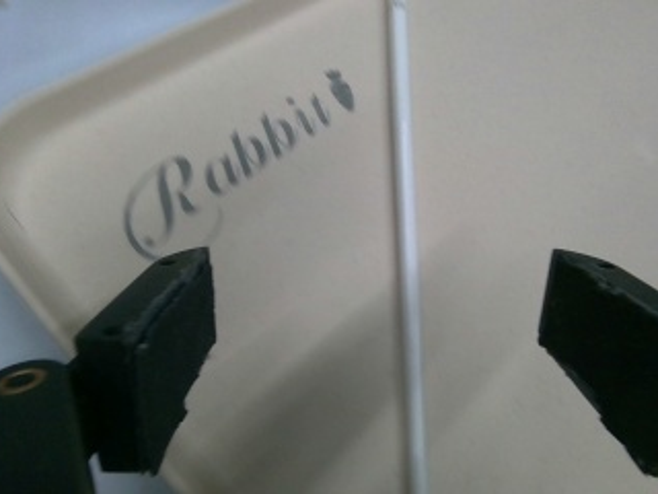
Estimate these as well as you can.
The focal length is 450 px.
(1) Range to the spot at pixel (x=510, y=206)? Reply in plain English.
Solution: The spot at pixel (x=510, y=206) is at a depth of 6.7 inches.
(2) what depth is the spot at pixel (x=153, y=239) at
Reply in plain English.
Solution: Relative to the camera, the spot at pixel (x=153, y=239) sits at a depth of 5.6 inches.
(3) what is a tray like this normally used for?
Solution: carrying or serving things
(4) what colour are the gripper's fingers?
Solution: the gripper's fingers are black.
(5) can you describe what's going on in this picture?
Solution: a gripper with two dark fingers is open above a beige tray with the word "rabbit" printed on it. a long, thin white stick-like object runs across the tray between the fingers.
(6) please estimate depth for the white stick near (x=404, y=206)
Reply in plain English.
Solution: The depth at the white stick near (x=404, y=206) is 6.4 inches.
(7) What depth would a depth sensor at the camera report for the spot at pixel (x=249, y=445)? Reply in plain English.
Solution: The z-distance from the camera to the spot at pixel (x=249, y=445) is 4.8 inches.
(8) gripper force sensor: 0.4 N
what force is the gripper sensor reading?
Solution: 0.4 N
